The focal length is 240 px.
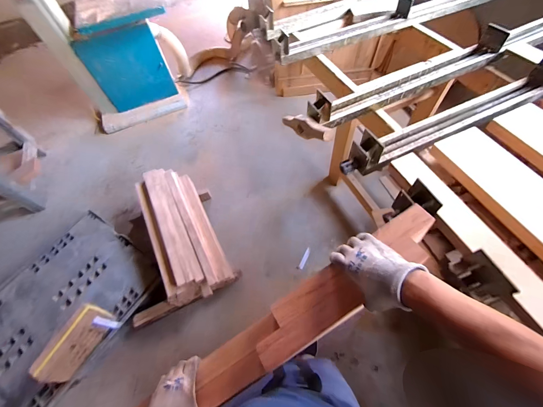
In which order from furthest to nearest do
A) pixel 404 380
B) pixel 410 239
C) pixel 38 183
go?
pixel 38 183 → pixel 404 380 → pixel 410 239

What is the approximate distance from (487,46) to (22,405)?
2.711 metres

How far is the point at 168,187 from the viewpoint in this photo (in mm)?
1442

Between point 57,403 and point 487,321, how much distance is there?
1857mm

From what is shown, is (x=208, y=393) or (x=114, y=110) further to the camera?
(x=114, y=110)

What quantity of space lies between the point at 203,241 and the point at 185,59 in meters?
1.769

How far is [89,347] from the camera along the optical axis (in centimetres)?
122.3

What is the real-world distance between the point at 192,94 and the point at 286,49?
1.352m

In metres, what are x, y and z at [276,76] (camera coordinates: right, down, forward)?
(0.041, -1.074, 2.045)

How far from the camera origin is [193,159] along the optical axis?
6.521ft

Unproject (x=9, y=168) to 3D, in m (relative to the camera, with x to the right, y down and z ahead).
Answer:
(-2.192, -0.294, 2.018)

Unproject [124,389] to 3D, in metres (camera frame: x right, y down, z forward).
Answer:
(-0.825, 1.046, 1.351)

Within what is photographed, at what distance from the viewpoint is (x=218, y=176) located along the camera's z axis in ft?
6.149

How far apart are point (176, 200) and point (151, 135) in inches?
41.83

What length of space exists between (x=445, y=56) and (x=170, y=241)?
5.318 feet

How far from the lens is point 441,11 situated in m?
1.290

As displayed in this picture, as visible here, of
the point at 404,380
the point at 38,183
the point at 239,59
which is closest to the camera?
the point at 404,380

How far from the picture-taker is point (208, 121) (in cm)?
213.6

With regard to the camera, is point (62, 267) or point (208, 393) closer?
point (208, 393)

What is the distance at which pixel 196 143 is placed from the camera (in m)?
2.067

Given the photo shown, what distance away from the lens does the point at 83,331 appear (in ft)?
3.841

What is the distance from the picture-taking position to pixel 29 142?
1.999 m

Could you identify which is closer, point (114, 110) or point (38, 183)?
point (38, 183)
